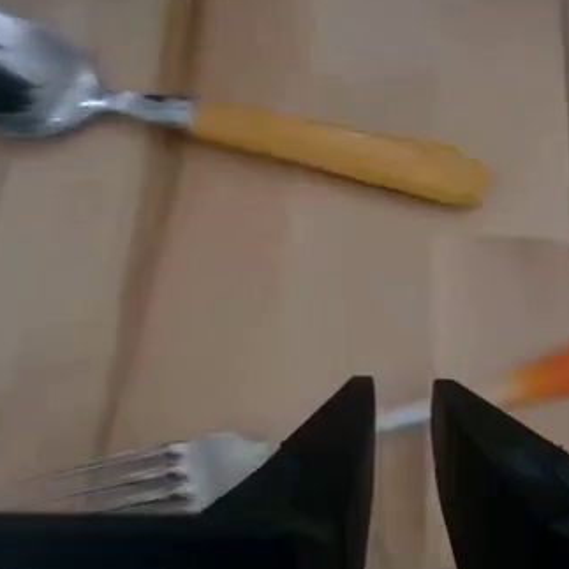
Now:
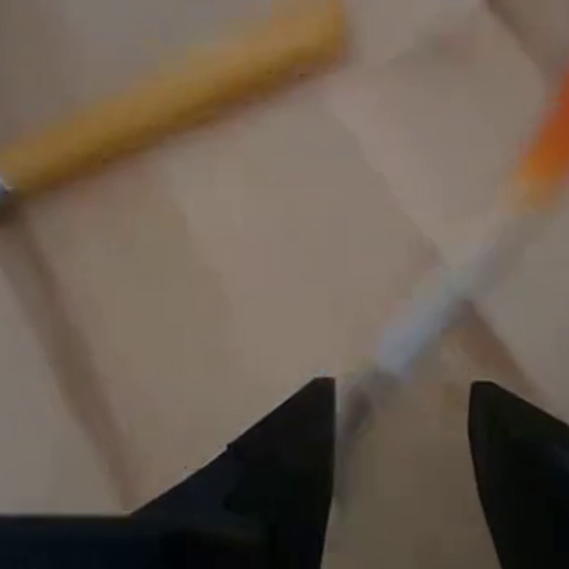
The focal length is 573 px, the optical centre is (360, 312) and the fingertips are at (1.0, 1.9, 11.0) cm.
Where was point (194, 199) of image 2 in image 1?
[303, 228]
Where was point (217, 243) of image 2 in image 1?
[296, 269]
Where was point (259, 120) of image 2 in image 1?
[382, 209]
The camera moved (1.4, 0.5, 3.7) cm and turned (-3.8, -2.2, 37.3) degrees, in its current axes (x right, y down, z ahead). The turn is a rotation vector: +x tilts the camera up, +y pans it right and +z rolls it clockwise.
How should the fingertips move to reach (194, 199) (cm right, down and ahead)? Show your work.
Same point in image 1: (303, 228)
Lens distortion: small
With the camera's turn undone = (303, 228) rotated by (3.8, 2.2, -37.3) degrees = (272, 237)
Parallax in x = 272 - 194 = 78 px
Pixels from centre = 272 - 360 = -88 px
Depth = (focal length × move right - pixels from centre × move ahead) / parallax = (573 × 1.4 - (-88) × 3.7) / 78 = (802.2 - (-325.6)) / 78 = 1127.8 / 78 = 14.5 cm
Right of the camera = (x - centre x) × depth / focal length = (194 - 360) × 14.5 / 573 = -4.2 cm
Down from the camera = (y - centre y) × depth / focal length = (199 - 312) × 14.5 / 573 = -2.9 cm
From the fingertips = (right, down, depth) - fingertips = (-4.2, -2.9, 14.5) - (1.0, 1.9, 11.0) = (-5.2, -4.8, 3.5) cm
If I closed now, would that point be between the fingertips? no
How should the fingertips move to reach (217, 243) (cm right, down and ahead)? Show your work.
Same point in image 1: (296, 269)
Lens distortion: small
With the camera's turn undone = (296, 269) rotated by (3.8, 2.2, -37.3) degrees = (292, 274)
Parallax in x = 292 - 217 = 75 px
Pixels from centre = 292 - 360 = -68 px
Depth = (focal length × move right - pixels from centre × move ahead) / parallax = (573 × 1.4 - (-68) × 3.7) / 75 = (802.2 - (-251.6)) / 75 = 1053.8 / 75 = 14.1 cm
Right of the camera = (x - centre x) × depth / focal length = (217 - 360) × 14.1 / 573 = -3.5 cm
Down from the camera = (y - centre y) × depth / focal length = (243 - 312) × 14.1 / 573 = -1.7 cm
From the fingertips = (right, down, depth) - fingertips = (-3.5, -1.7, 14.1) - (1.0, 1.9, 11.0) = (-4.5, -3.6, 3.1) cm
If I closed now, would that point be between the fingertips? no
